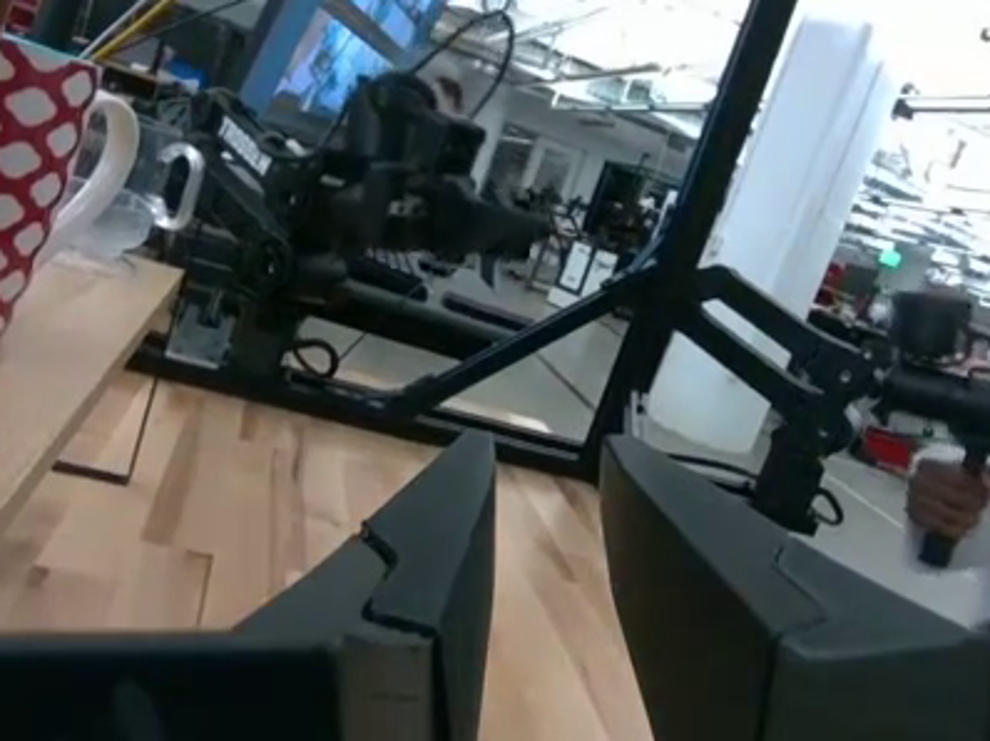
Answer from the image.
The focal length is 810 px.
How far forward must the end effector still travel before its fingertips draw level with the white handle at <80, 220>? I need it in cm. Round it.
The white handle at <80, 220>: 23 cm.
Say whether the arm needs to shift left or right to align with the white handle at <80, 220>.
From what I can see, left.
